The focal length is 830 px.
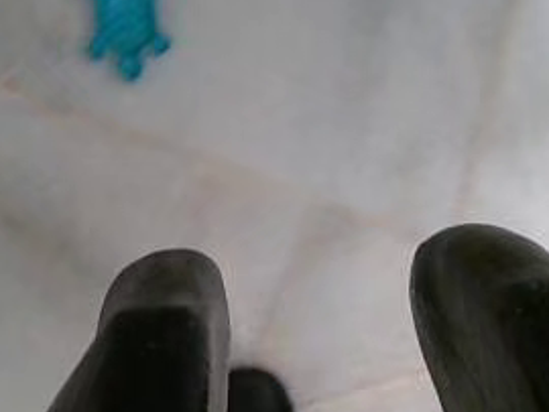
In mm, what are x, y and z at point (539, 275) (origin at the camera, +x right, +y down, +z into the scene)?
(26, 7, 80)

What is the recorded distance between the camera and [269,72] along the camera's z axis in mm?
638

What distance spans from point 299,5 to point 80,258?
0.257 m

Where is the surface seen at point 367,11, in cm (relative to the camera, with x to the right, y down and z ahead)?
(6.9, -14.7, 64.5)

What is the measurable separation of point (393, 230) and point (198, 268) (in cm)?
52.2

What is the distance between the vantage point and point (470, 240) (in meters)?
0.097

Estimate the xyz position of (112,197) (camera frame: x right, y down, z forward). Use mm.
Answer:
(-124, -6, 626)

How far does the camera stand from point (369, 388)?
0.611 m

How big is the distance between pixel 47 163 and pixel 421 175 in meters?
0.286

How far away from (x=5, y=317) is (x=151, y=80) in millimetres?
215

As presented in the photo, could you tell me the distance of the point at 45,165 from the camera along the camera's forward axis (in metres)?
0.628

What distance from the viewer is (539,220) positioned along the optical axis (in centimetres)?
62.8

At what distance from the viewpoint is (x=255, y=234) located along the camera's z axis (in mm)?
624

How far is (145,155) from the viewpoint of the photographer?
0.630 metres

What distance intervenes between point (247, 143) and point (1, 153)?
0.191 metres

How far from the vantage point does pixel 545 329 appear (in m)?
0.071

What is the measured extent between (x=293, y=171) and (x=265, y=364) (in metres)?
0.148

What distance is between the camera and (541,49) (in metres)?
0.643
